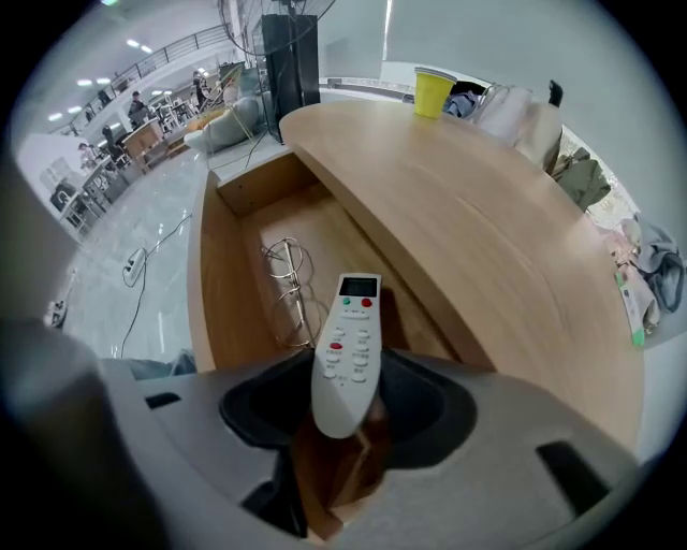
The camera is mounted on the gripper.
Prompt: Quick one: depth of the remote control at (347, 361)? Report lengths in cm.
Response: 9.2 cm

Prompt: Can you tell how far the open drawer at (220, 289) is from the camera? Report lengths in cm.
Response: 10.6 cm

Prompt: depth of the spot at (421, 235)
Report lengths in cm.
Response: 6.3 cm

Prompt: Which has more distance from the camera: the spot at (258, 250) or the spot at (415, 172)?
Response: The spot at (258, 250)

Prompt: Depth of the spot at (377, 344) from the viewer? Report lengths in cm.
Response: 9.9 cm

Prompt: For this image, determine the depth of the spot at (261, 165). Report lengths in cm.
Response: 18.1 cm

